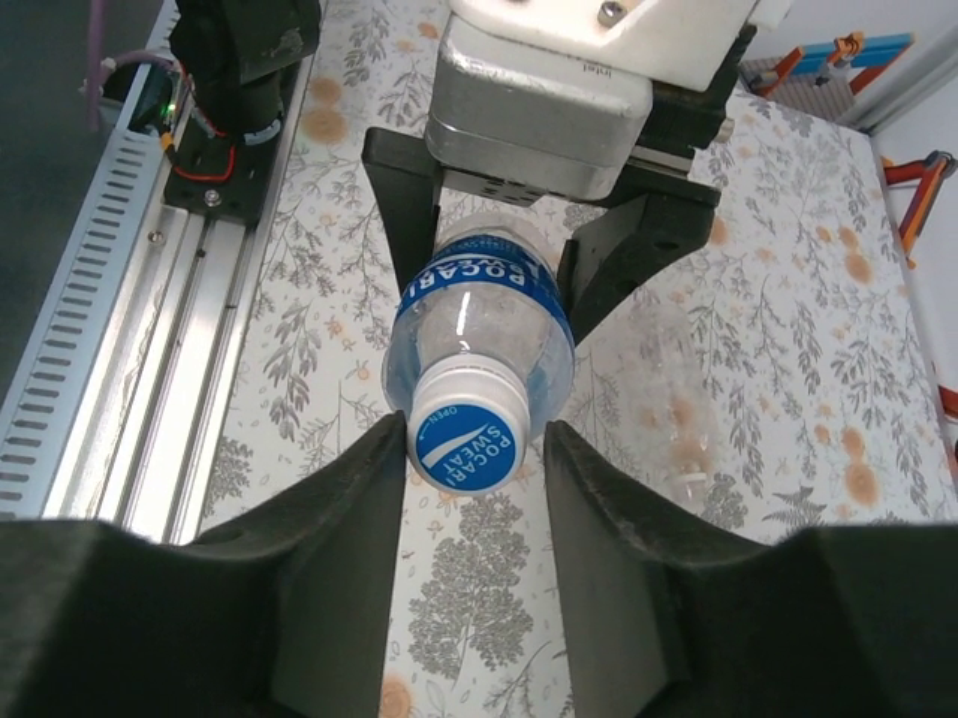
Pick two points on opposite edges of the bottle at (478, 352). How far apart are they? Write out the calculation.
True span ≈ 6.0 cm
Endpoints: (402, 297), (558, 410)
Span in the image = √((558 - 402)² + (410 - 297)²) = 193 px
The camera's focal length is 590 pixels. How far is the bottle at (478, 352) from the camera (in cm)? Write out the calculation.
Depth = focal length · true span / span in the image = 590 · 6.0 / 193 = 18.3 cm
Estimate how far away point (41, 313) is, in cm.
39.4
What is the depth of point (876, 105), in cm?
80.8
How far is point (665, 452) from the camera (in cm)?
50.9
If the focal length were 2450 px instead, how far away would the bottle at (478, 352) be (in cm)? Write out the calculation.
Depth = focal length · true span / span in the image = 2450 · 6.0 / 193 = 76.2 cm
